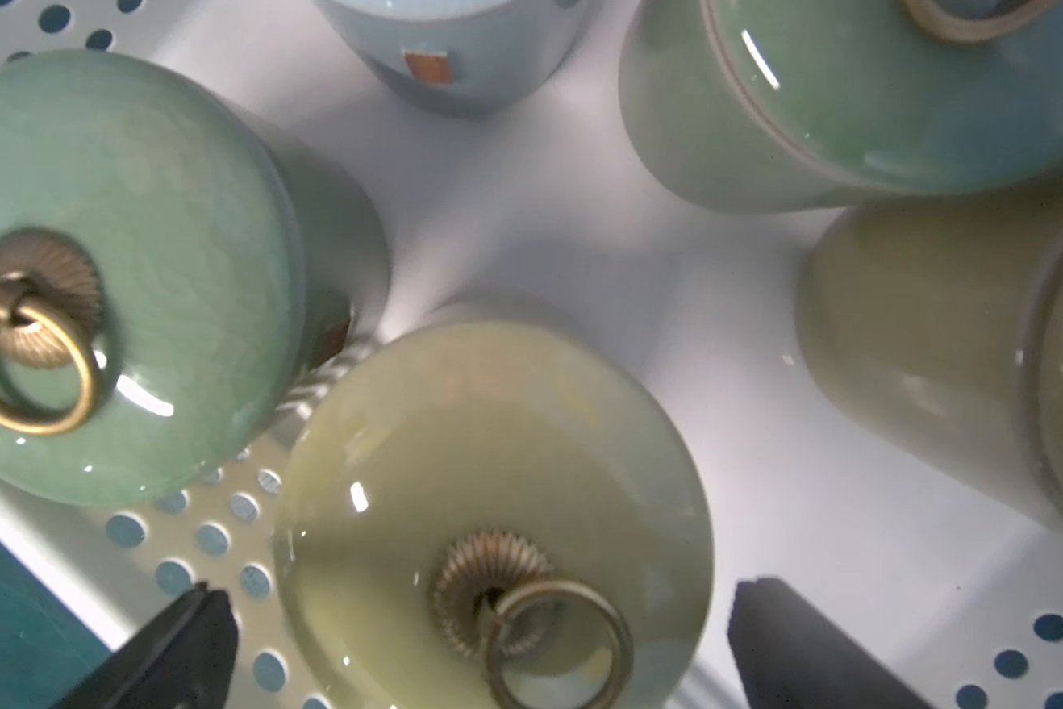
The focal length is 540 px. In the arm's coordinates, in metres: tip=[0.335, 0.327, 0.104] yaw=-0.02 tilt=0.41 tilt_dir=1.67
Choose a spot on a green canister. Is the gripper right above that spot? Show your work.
Green canister: pixel (93, 277)
Going straight down, the gripper lands at: (476, 631)
Error right in the image ≈ -0.062 m
Error up in the image ≈ 0.057 m
Image right, in the arm's axes = (cos(yaw), sin(yaw)) = (cos(-0.02), sin(-0.02)) = (1.000, -0.020)
Image up, in the arm's axes = (-sin(yaw), cos(yaw)) = (0.020, 1.000)
Move = error right · image right + error up · image up = -0.062 · (1.000, -0.020) + 0.057 · (0.020, 1.000) = (-0.061, 0.058) m
Target = tip + move = (0.335, 0.327) + (-0.061, 0.058) = (0.274, 0.385) m
Distance to move = √((-0.061)² + 0.058²) = 0.084 m
Lined up (within 0.02 m)? 0.084 ≥ 0.02, so no
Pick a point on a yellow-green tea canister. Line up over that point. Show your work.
Yellow-green tea canister: pixel (489, 498)
Going straight down, the gripper lands at: (476, 631)
Error right in the image ≈ 0.003 m
Error up in the image ≈ 0.023 m
Image right, in the arm's axes = (cos(yaw), sin(yaw)) = (cos(-0.02), sin(-0.02)) = (1.000, -0.020)
Image up, in the arm's axes = (-sin(yaw), cos(yaw)) = (0.020, 1.000)
Move = error right · image right + error up · image up = 0.003 · (1.000, -0.020) + 0.023 · (0.020, 1.000) = (0.003, 0.023) m
Target = tip + move = (0.335, 0.327) + (0.003, 0.023) = (0.338, 0.350) m
Distance to move = √(0.003² + 0.023²) = 0.023 m
Lined up to begin with (within 0.02 m)? 0.023 ≥ 0.02, so no
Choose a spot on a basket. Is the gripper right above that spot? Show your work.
Basket: pixel (578, 235)
Going straight down, the gripper lands at: (476, 631)
Error right in the image ≈ 0.029 m
Error up in the image ≈ 0.073 m
Image right, in the arm's axes = (cos(yaw), sin(yaw)) = (cos(-0.02), sin(-0.02)) = (1.000, -0.020)
Image up, in the arm's axes = (-sin(yaw), cos(yaw)) = (0.020, 1.000)
Move = error right · image right + error up · image up = 0.029 · (1.000, -0.020) + 0.073 · (0.020, 1.000) = (0.030, 0.072) m
Target = tip + move = (0.335, 0.327) + (0.030, 0.072) = (0.365, 0.399) m
Distance to move = √(0.030² + 0.072²) = 0.078 m
Lined up (within 0.02 m)? 0.078 ≥ 0.02, so no
